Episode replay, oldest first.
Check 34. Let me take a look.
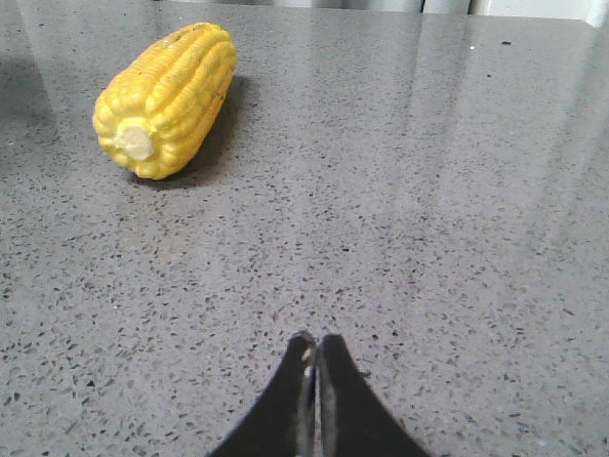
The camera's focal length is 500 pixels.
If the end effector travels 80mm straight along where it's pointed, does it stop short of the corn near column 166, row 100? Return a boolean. true
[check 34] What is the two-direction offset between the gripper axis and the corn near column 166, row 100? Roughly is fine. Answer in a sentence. Depth aside, aligning with the corn near column 166, row 100 needs a move of 68mm left and 48mm up.
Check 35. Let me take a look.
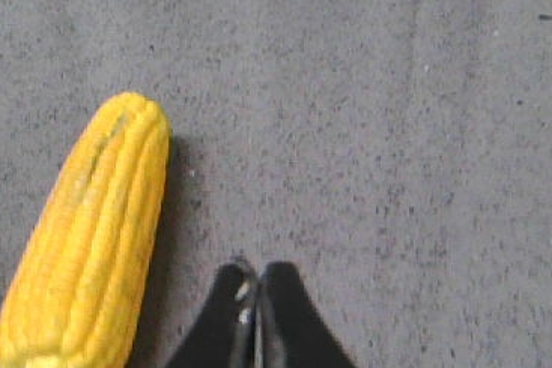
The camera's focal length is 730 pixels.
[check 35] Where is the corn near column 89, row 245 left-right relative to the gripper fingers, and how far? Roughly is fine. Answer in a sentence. The side-to-side move that centers the gripper on the corn near column 89, row 245 is 62mm left.
